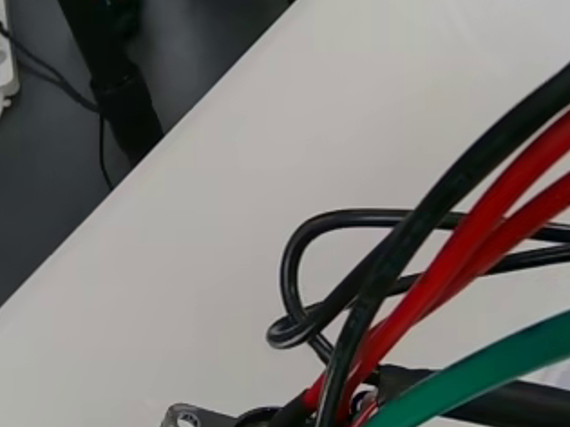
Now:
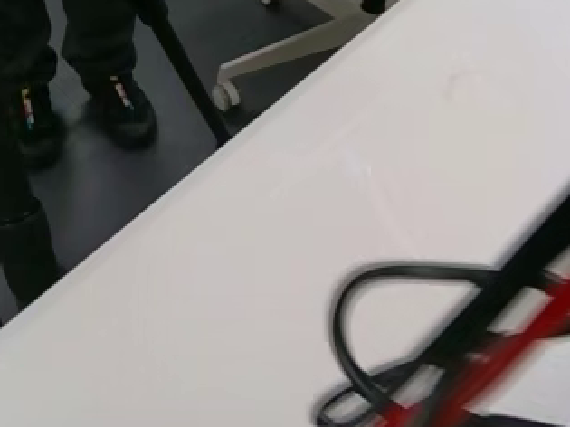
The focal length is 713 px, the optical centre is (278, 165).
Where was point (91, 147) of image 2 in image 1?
[167, 15]
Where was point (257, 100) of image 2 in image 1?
out of view
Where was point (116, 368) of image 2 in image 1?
[231, 196]
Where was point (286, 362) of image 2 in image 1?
[381, 180]
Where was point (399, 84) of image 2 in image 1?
out of view
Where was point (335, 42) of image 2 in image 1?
out of view
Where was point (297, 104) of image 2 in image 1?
out of view
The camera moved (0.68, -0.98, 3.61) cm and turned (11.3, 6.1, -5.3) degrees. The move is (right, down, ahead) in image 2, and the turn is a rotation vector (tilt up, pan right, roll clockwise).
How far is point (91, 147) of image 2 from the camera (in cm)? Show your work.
In image 1: (167, 15)
Lens distortion: small
Corrected for the turn = (167, 15) rotated by (-11.3, -6.1, 5.3) degrees = (99, 143)
Parallax in x = 99 - 91 = 8 px, too small to triangulate
Depth by eye ≈ 143.5 cm
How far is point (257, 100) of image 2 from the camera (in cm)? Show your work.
In image 1: out of view, so can't triangulate
Depth by eye ≈ 155.0 cm
